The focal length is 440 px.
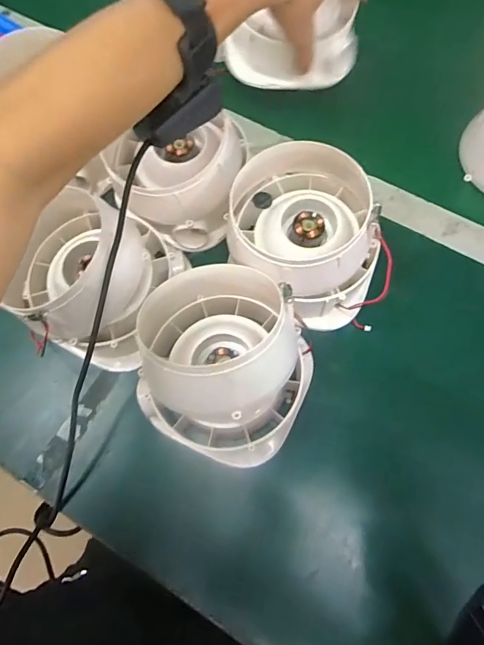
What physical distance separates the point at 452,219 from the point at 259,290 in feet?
0.72

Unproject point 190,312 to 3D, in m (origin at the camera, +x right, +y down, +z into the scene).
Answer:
(-0.045, -0.009, 0.378)

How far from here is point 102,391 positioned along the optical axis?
40.8cm

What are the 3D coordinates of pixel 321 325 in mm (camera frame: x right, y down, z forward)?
(75, 3, 415)

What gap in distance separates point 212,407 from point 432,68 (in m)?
0.81

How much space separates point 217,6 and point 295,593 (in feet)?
2.01

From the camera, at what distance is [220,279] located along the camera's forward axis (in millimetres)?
382

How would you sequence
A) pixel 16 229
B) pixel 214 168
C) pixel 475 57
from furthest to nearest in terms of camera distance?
pixel 475 57, pixel 214 168, pixel 16 229

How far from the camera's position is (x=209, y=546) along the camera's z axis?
0.58 m

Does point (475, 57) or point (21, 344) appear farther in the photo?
point (475, 57)

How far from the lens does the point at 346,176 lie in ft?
1.34

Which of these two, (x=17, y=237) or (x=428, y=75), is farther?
(x=428, y=75)

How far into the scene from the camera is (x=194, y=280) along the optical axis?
0.38 metres

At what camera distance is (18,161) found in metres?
0.22

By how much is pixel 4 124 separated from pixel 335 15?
0.37m

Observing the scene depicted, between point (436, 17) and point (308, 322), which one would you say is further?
point (436, 17)

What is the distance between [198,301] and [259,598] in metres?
0.41

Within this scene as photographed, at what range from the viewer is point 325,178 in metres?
0.41

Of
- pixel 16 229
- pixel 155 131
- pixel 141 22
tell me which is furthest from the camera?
pixel 155 131

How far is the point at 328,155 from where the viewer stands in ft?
1.27

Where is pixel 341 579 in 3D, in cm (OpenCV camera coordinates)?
(12.3, 31.9, 54.3)

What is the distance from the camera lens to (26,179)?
222mm

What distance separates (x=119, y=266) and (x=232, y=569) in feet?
1.44
